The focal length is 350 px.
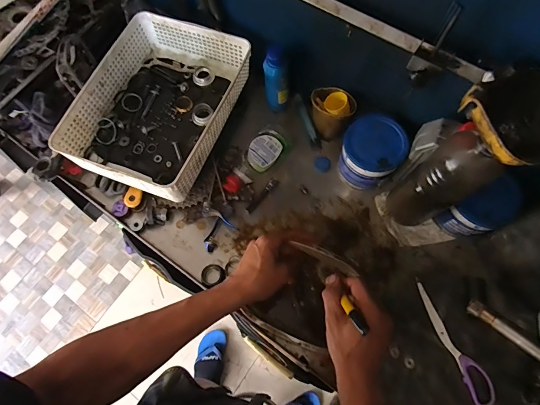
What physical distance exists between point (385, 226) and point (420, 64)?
0.936 ft

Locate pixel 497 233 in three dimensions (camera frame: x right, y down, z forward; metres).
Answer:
(0.362, 0.049, 0.566)

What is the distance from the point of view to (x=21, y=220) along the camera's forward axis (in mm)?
1533

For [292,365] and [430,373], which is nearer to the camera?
[430,373]

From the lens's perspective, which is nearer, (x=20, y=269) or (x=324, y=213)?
(x=324, y=213)

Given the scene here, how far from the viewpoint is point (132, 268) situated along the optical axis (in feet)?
4.816

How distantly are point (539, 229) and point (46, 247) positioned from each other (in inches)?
66.49

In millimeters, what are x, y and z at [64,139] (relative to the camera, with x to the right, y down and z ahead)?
(-364, -112, 596)

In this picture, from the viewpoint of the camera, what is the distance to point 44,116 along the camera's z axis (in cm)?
61.9

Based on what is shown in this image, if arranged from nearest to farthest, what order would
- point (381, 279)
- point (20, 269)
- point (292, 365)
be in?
point (381, 279) → point (292, 365) → point (20, 269)

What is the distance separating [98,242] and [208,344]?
0.661m

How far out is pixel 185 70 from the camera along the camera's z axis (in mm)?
696

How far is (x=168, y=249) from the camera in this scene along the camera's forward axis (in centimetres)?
62.0

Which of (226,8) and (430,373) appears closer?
(430,373)

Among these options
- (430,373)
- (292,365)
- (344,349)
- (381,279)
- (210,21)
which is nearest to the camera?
(344,349)

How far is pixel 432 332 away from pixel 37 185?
1.733 metres

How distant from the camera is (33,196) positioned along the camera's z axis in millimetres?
1589

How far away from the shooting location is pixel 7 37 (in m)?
0.624

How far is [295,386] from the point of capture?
1.260 meters

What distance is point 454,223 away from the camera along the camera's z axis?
23.11 inches

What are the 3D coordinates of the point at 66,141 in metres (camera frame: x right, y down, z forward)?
(-0.364, -0.110, 0.601)

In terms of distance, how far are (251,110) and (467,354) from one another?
0.588m

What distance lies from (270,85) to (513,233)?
463mm
